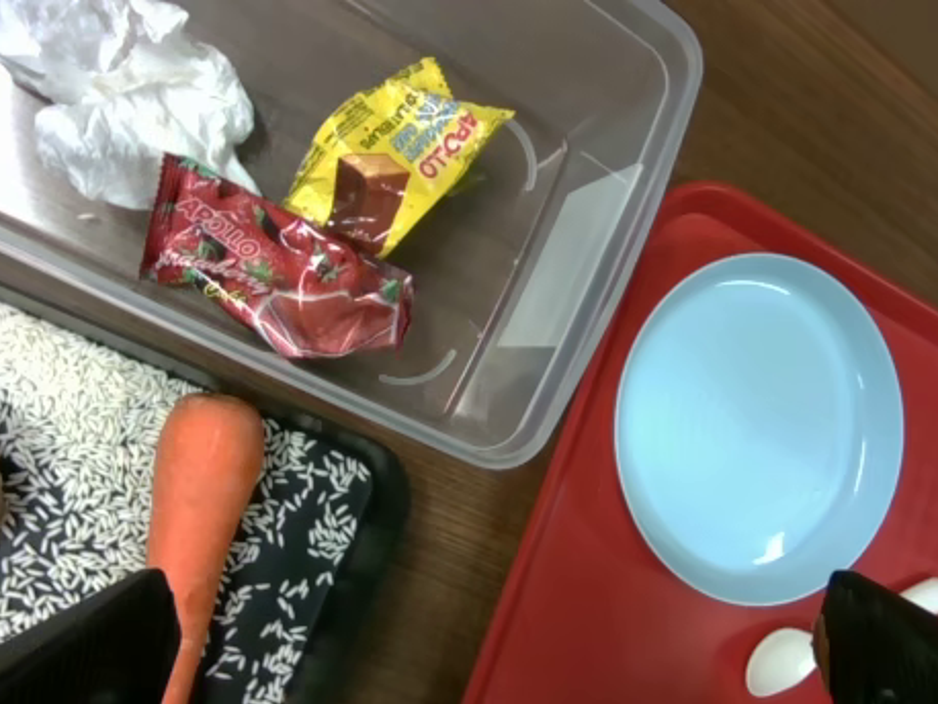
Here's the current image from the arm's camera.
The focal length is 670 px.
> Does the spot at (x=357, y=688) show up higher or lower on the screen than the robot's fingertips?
In the picture, the spot at (x=357, y=688) appears lower than the robot's fingertips.
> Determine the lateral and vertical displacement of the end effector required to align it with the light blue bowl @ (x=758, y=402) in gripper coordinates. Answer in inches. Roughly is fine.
Move the gripper 6 inches to the right and 4 inches down.
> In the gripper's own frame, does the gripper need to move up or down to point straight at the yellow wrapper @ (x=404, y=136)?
In the end effector's frame, pointing straight at the yellow wrapper @ (x=404, y=136) requires the gripper to move up.
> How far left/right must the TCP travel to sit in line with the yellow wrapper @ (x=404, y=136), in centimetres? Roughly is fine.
About 4 centimetres to the left.
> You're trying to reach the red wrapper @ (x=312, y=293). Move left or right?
Left, judging by the image.
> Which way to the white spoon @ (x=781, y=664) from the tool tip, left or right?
Easy: right.
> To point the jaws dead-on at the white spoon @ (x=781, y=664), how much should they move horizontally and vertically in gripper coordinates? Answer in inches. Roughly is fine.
The sideways and vertical offset from the gripper's axis to the white spoon @ (x=781, y=664) is 6 inches to the right and 9 inches down.
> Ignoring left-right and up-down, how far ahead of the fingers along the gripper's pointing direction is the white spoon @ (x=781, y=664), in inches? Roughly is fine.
7 inches.
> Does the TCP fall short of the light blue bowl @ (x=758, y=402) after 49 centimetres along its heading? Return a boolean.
False
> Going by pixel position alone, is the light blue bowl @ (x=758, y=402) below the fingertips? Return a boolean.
False.
